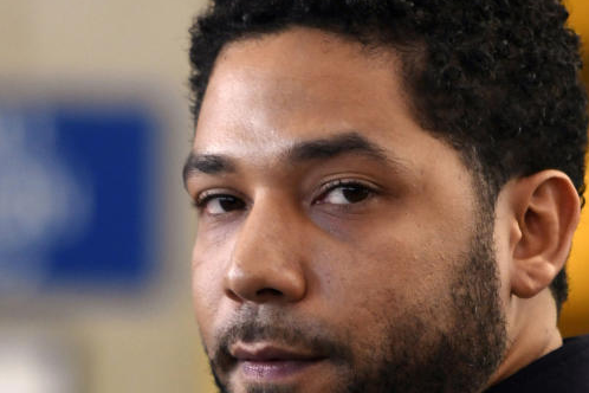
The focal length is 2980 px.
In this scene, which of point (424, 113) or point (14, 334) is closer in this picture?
point (424, 113)

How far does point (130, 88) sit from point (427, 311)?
5426 millimetres

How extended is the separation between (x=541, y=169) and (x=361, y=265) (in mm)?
287

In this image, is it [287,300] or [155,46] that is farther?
[155,46]

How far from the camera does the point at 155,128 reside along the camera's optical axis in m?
7.72

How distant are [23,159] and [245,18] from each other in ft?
16.9

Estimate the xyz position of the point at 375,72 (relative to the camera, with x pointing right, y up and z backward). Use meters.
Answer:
(0.07, 0.10, -2.41)

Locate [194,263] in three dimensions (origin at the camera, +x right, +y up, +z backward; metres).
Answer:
(-0.09, -0.06, -2.62)

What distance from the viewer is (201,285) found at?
101 inches

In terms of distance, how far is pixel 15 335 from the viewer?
7.79 m

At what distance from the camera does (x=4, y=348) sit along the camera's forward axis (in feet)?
25.5

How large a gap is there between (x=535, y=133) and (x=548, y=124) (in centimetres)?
3

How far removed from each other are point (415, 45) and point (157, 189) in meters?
5.29

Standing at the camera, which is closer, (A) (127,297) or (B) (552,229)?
(B) (552,229)

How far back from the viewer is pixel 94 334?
7842 mm

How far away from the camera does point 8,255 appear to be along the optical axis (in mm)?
7761

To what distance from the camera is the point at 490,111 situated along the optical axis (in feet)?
8.23

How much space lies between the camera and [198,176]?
257 centimetres

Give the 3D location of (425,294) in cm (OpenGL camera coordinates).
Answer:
(10, -8, -239)

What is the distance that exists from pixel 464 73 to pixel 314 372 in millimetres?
281

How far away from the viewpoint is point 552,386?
2442mm
